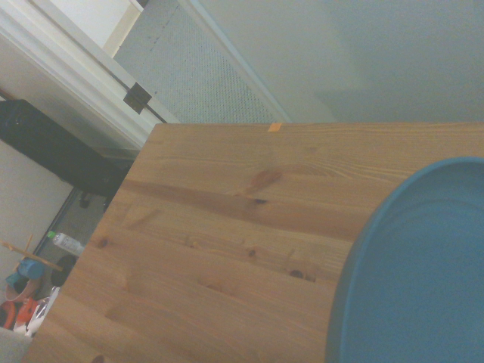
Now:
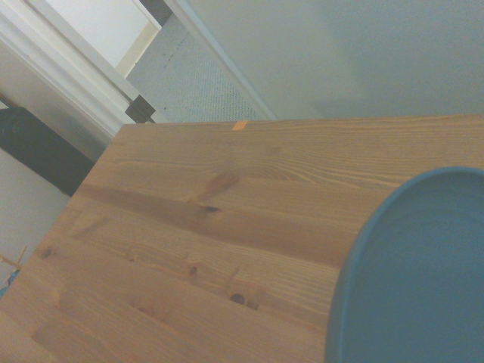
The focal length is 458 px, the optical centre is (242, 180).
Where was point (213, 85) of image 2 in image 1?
[203, 69]
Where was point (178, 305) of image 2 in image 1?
[243, 281]
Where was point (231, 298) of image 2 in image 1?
[290, 274]
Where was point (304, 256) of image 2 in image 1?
[350, 239]
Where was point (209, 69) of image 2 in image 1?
[197, 52]
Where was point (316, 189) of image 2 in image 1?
[353, 183]
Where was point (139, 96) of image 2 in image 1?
[136, 84]
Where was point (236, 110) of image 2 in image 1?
[229, 93]
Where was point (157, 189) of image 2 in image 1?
[203, 184]
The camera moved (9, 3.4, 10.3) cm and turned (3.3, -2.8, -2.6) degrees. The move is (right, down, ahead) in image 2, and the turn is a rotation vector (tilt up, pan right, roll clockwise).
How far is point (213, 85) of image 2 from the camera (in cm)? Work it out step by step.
Match in image 1: (203, 69)
Lens distortion: small
Corrected for the turn = (203, 69) rotated by (-3.3, 2.8, 2.6) degrees = (230, 96)
Shift in x = 230 − 213 = 17 px
Pixels from centre = 230 − 242 = -12 px
Depth = (focal length × move right − pixels from centre × move ahead) / shift = (458 × 9 − (-12) × 10.3) / 17 = (4122 − (-123.6)) / 17 = 4245.6 / 17 = 249.7 cm
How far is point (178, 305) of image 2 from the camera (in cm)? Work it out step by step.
Match in image 1: (243, 281)
Lens distortion: small
Corrected for the turn = (243, 281) rotated by (-3.3, 2.8, 2.6) degrees = (260, 310)
Shift in x = 260 − 178 = 82 px
Pixels from centre = 260 − 242 = 18 px
Depth = (focal length × move right − pixels from centre × move ahead) / shift = (458 × 9 − 18 × 10.3) / 82 = (4122 − 185.4) / 82 = 3936.6 / 82 = 48.0 cm
